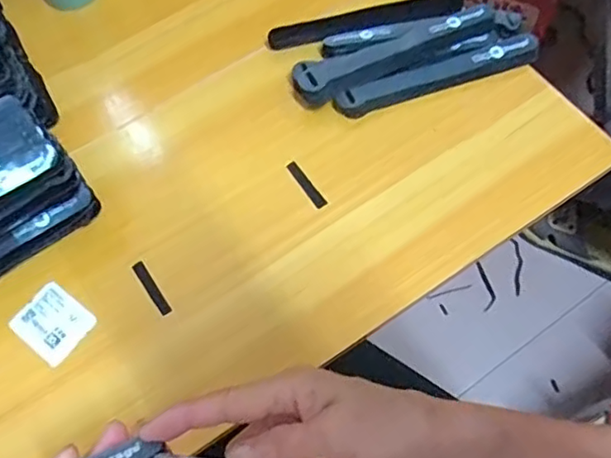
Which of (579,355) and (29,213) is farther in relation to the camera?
(579,355)

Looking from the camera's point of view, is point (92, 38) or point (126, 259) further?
point (92, 38)

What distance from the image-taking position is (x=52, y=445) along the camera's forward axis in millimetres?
422

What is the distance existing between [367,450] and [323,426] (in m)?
0.022

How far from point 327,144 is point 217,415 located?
1.032 feet

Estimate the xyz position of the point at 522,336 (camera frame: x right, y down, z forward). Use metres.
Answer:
(0.354, 0.175, 0.950)

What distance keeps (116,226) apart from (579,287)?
0.785m

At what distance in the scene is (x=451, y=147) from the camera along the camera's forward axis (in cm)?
53.4

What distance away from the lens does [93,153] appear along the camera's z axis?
542 mm

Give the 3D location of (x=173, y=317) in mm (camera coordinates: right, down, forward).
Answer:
(-108, 72, 469)

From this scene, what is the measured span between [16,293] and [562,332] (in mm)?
822

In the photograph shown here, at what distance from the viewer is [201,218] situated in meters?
0.515

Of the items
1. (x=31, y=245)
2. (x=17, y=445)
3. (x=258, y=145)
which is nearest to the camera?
(x=17, y=445)

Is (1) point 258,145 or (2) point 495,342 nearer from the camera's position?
(1) point 258,145

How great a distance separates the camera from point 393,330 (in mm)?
955

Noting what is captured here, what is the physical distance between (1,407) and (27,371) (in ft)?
0.103

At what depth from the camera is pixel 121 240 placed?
500 millimetres

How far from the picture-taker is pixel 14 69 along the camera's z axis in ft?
1.668

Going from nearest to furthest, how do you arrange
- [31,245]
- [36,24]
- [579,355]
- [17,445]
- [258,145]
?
1. [17,445]
2. [31,245]
3. [258,145]
4. [36,24]
5. [579,355]

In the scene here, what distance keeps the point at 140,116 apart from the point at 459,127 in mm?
305

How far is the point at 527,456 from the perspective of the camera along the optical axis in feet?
0.933

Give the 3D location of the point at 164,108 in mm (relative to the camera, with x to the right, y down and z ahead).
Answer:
(-138, -119, 564)

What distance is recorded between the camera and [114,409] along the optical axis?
43.6cm
